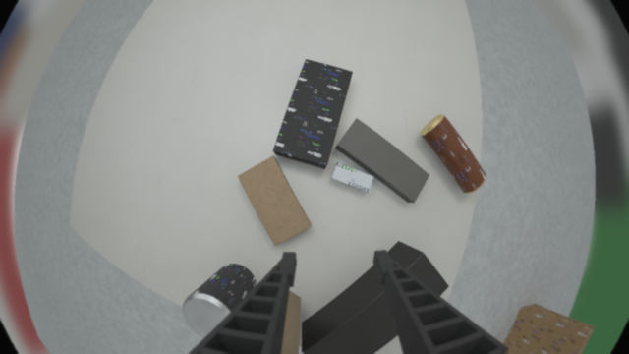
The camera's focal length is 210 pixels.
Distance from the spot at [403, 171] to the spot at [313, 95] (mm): 171
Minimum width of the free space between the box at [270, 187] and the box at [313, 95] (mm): 5
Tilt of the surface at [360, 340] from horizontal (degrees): 0
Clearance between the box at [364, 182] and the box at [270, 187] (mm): 56
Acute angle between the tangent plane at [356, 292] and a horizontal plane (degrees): 90
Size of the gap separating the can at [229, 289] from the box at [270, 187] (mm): 63
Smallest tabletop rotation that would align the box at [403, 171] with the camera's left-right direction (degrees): 35
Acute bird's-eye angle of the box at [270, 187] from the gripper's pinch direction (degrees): 61
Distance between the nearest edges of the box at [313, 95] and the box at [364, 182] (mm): 12
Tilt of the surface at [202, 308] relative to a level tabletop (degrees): 0
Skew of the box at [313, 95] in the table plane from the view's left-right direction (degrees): 74
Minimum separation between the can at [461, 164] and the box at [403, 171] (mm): 37
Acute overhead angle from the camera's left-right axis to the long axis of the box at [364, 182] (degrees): 21
